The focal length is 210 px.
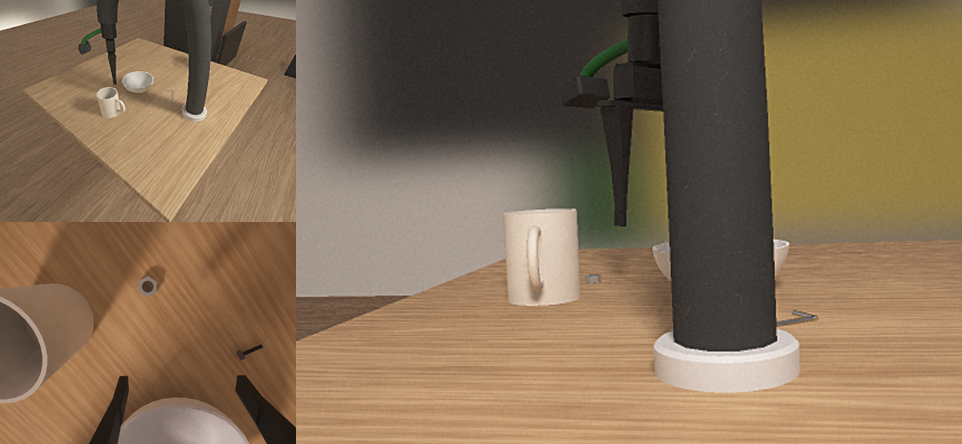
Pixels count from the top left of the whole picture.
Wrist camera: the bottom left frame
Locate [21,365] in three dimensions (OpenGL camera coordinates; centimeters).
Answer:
(-10.8, -2.8, -18.0)

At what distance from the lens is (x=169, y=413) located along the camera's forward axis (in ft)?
0.753

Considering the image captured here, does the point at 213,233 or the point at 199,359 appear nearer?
the point at 213,233

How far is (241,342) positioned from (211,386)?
2.19 inches

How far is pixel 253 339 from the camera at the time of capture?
0.204m

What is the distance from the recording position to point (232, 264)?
18.6 cm

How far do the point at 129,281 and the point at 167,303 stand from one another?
4.1cm

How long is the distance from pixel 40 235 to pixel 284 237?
216 millimetres

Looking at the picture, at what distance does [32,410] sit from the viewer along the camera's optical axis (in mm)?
247

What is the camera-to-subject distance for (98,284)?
0.200 metres

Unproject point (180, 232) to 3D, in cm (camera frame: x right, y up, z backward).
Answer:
(2.8, 8.9, -18.2)

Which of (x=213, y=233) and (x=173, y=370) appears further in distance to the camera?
(x=173, y=370)

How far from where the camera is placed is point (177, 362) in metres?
0.216

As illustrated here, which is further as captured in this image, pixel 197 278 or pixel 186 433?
pixel 186 433

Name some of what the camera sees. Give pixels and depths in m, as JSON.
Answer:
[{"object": "bowl", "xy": [180, 426], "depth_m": 0.233}, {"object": "bolt", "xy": [246, 352], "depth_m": 0.202}, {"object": "nut", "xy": [143, 290], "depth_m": 0.190}, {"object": "mug", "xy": [54, 330], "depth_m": 0.136}]

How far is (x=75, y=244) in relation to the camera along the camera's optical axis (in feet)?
0.628

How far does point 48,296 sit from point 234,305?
161 mm

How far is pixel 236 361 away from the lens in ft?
0.694
